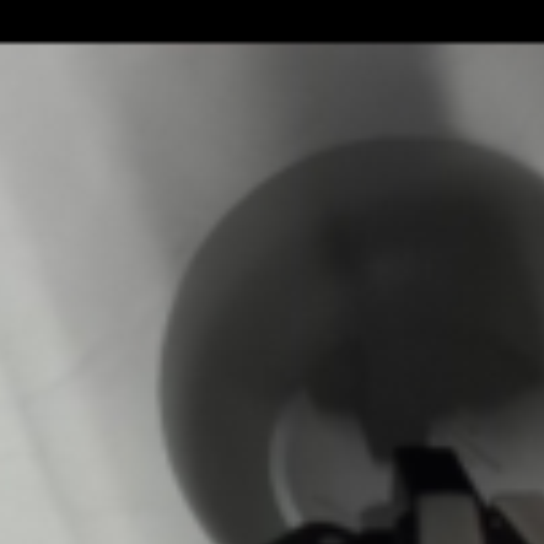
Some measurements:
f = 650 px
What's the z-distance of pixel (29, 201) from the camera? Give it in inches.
9.1
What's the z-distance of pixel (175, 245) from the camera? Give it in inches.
9.1
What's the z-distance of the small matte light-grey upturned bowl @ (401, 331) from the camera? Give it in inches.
6.5
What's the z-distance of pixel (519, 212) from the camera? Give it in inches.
7.3
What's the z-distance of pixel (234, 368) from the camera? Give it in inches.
7.0
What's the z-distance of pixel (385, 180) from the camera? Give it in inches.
7.4
